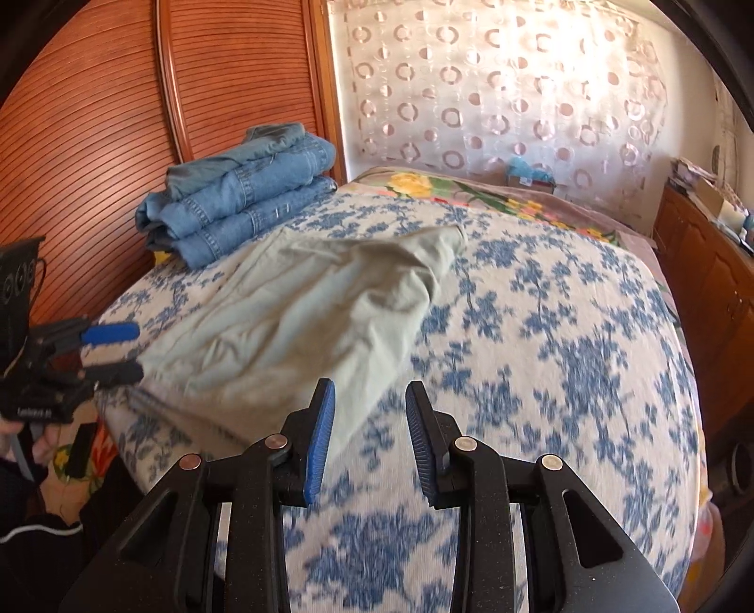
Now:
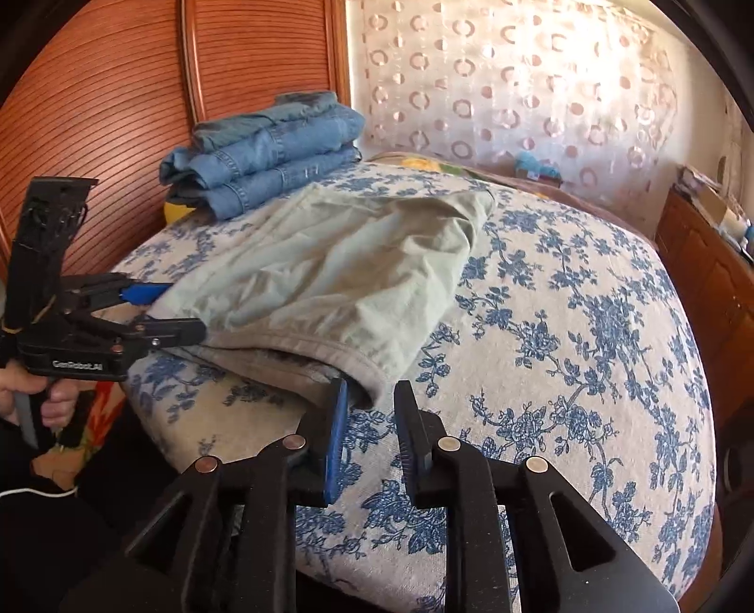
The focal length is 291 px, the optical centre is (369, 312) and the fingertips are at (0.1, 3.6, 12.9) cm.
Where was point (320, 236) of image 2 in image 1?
[282, 290]
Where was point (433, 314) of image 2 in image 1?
[376, 389]
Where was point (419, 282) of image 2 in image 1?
[361, 357]
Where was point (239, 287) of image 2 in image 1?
[201, 353]
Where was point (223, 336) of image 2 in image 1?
[183, 401]
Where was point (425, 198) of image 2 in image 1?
[387, 242]
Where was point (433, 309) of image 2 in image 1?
[376, 384]
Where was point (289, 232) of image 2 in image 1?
[252, 287]
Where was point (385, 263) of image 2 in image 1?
[336, 328]
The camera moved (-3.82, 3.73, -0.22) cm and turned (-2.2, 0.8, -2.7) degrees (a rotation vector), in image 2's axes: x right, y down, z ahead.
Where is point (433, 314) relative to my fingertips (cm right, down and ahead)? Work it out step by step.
Same point in image 1: (376, 389)
Lens distortion: small
Corrected for the turn = (376, 389) rotated by (2.2, -0.8, 2.7) degrees = (369, 377)
Disparity in x = 369 - 433 = -64 px
Pixels from centre = 369 - 369 = 0 px
Depth = (focal length * move right - pixels from centre * move ahead) / disparity = (291 * (-3.82) - 0 * (-0.22)) / (-64) = (-1111.62 - 0) / (-64) = -1111.62 / (-64) = 17.4 cm
Right of the camera = (x - centre x) * depth / focal length = (433 - 369) * 17.4 / 291 = 3.8 cm
Down from the camera = (y - centre y) * depth / focal length = (314 - 312) * 17.4 / 291 = 0.1 cm
Offset = (right, down, depth) - fingertips = (3.8, 0.1, 17.4) - (0.1, 3.6, 12.9) = (3.7, -3.5, 4.5) cm
Between the fingers? no
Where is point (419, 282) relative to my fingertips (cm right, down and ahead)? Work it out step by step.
Same point in image 1: (361, 357)
Lens distortion: small
Corrected for the turn = (361, 357) rotated by (2.2, -0.8, 2.7) degrees = (355, 345)
Disparity in x = 355 - 419 = -64 px
Pixels from centre = 355 - 369 = -14 px
Depth = (focal length * move right - pixels from centre * move ahead) / disparity = (291 * (-3.82) - (-14) * (-0.22)) / (-64) = (-1111.62 - 3.08) / (-64) = -1114.7 / (-64) = 17.4 cm
Right of the camera = (x - centre x) * depth / focal length = (419 - 369) * 17.4 / 291 = 3.0 cm
Down from the camera = (y - centre y) * depth / focal length = (282 - 312) * 17.4 / 291 = -1.8 cm
Offset = (right, down, depth) - fingertips = (3.0, -1.8, 17.4) - (0.1, 3.6, 12.9) = (2.9, -5.4, 4.5) cm
Between the fingers? no
